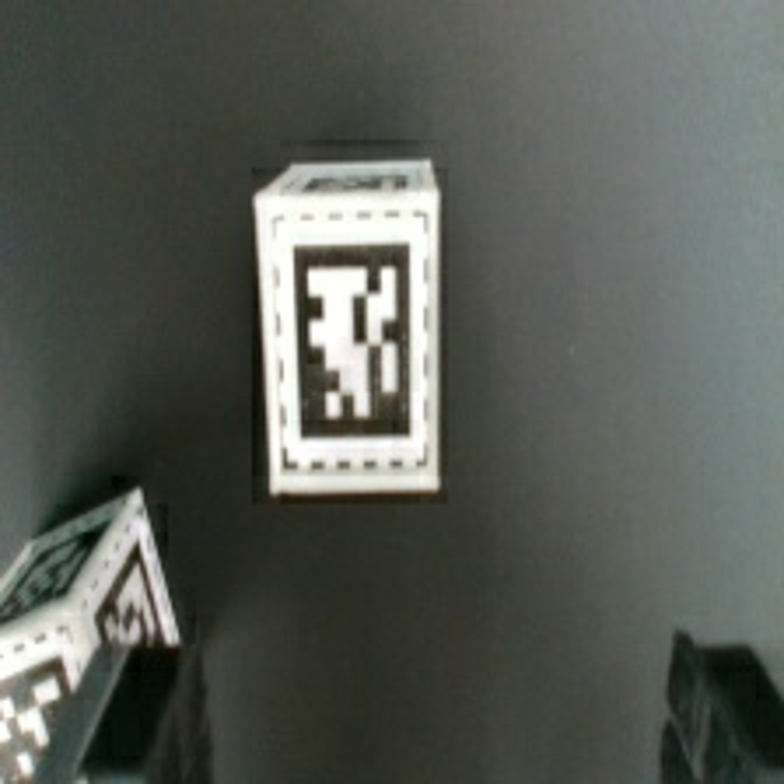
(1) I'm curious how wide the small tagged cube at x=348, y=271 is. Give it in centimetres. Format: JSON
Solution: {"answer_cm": 3.0}
